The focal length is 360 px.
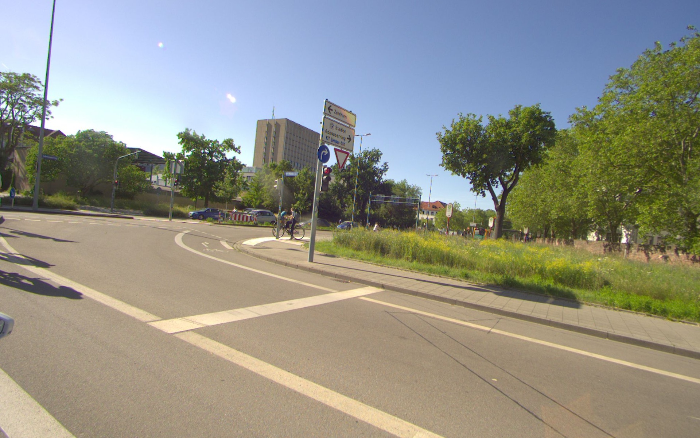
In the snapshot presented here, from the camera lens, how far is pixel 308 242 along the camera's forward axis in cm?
1884

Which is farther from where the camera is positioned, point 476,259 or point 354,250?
point 354,250

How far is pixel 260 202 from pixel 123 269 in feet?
188

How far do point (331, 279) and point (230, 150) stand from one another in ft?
168

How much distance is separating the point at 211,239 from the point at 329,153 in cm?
775

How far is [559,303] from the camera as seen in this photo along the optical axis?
31.0 feet

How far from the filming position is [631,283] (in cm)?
1077

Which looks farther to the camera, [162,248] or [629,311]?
[162,248]

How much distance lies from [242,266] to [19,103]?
68185mm

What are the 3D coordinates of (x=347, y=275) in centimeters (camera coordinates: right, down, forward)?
(-12, 130, 1050)

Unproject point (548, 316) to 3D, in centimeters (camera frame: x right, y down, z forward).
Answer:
(435, 186, 796)

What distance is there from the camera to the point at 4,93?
4906 cm

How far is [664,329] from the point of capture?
7886 millimetres

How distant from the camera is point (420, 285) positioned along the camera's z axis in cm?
1011

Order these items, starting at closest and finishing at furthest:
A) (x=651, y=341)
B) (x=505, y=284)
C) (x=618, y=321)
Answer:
(x=651, y=341) < (x=618, y=321) < (x=505, y=284)

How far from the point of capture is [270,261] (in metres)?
12.2

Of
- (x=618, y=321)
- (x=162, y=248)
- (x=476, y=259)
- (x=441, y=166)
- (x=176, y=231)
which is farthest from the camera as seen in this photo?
(x=441, y=166)

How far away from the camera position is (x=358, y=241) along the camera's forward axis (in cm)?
1565

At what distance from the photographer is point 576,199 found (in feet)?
127

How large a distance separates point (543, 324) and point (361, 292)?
4.04 metres

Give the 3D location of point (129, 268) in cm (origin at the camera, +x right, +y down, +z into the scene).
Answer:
(-497, 84, 806)

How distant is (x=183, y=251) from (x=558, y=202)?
39.9 meters

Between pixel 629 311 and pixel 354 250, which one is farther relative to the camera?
pixel 354 250
